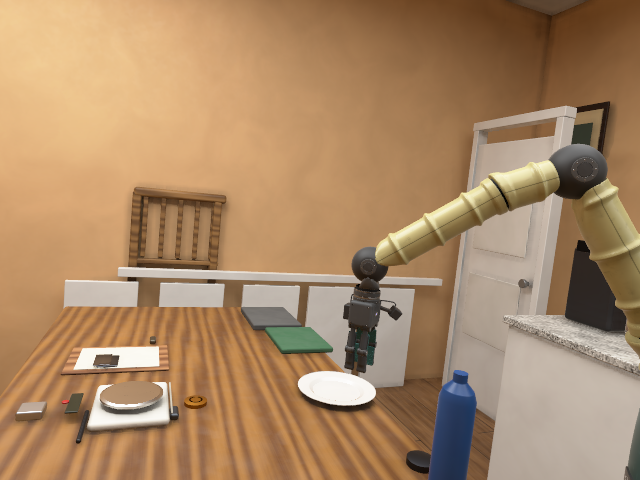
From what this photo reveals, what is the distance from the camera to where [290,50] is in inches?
111.26

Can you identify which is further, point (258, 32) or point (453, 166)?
point (453, 166)

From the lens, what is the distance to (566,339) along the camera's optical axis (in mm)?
1692

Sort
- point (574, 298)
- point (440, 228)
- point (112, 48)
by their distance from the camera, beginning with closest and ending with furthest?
point (440, 228) < point (574, 298) < point (112, 48)

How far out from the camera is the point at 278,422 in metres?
1.13

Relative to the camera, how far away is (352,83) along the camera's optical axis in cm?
300.2

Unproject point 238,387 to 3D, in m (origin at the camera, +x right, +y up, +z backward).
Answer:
(-0.244, -0.442, -1.309)

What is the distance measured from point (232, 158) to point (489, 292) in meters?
1.93

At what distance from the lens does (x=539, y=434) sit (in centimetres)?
180.1

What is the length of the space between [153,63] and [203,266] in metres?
1.25

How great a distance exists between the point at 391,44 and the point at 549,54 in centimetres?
143.7

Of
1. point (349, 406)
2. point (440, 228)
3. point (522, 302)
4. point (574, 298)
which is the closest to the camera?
point (440, 228)

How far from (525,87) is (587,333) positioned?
242.4cm

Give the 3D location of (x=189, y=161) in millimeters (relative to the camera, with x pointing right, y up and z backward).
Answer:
(-803, 483, -2688)

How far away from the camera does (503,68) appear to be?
3.43 meters

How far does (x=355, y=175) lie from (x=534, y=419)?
1862 millimetres

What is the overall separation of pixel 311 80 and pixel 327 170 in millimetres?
600

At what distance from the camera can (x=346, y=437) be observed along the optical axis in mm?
1089

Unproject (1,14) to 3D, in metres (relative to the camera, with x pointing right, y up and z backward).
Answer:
(-1.658, 1.174, -2.276)

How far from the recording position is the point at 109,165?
253.6cm

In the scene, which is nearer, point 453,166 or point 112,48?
point 112,48

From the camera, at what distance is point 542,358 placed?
1.81m

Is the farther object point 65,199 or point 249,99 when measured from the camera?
point 249,99
